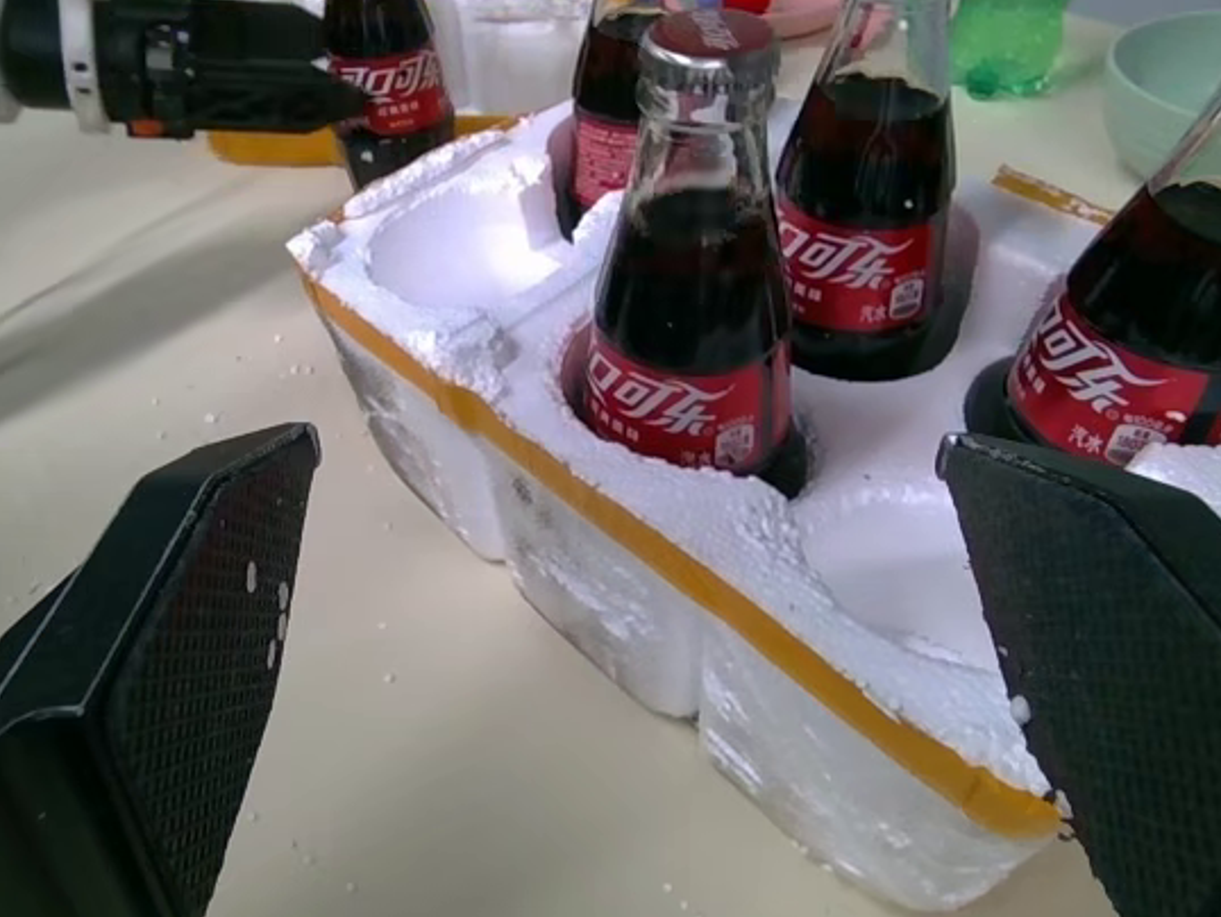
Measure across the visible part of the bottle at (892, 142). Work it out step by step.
Real size ≈ 4.0 cm
Endpoints: (790, 138), (950, 145)
Apparent size = √((950 − 790)² + (145 − 138)²) = 160 px
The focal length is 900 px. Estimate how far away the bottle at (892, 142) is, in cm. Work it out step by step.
Distance = focal length × real size / apparent size = 900 × 4.0 / 160 = 22.5 cm
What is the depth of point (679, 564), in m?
0.19
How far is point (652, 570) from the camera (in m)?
0.20
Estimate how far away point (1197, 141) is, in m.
0.18
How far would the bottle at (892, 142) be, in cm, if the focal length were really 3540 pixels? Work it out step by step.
Distance = focal length × real size / apparent size = 3540 × 4.0 / 160 = 88.5 cm
